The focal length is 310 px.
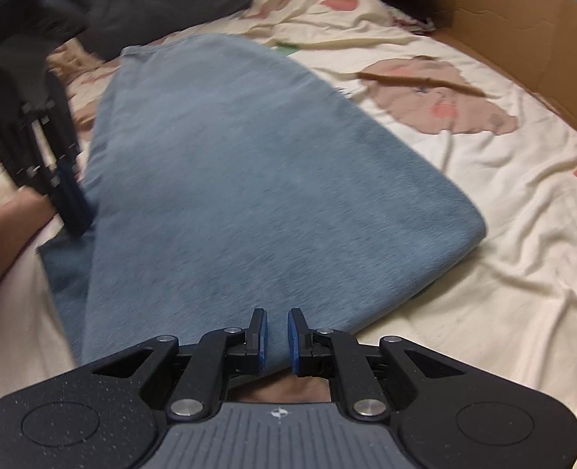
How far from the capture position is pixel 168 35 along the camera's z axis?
0.635 metres

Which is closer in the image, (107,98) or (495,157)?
(495,157)

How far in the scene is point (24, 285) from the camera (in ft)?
0.723

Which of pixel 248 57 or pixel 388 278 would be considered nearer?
pixel 388 278

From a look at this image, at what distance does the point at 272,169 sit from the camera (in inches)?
10.02

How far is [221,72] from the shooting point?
36.4cm

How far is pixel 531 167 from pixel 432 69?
22.8 centimetres

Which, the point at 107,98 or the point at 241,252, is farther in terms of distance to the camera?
the point at 107,98

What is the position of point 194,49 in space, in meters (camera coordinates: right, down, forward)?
(-0.142, -0.284, 0.396)

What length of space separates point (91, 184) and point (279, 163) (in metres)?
0.190

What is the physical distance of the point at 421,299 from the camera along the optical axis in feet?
0.619

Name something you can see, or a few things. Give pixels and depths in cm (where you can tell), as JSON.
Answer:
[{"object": "cream bedsheet", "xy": [494, 252], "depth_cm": 20.3}, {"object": "flattened cardboard panel", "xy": [535, 31]}, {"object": "dark grey blanket", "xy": [151, 6], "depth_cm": 57.6}]

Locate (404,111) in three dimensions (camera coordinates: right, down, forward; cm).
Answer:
(13.4, -14.2, 32.0)

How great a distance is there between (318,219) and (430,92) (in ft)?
0.900

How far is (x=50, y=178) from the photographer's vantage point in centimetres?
14.8

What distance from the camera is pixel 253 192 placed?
0.790ft

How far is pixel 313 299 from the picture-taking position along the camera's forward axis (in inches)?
7.10

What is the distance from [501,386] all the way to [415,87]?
398 millimetres
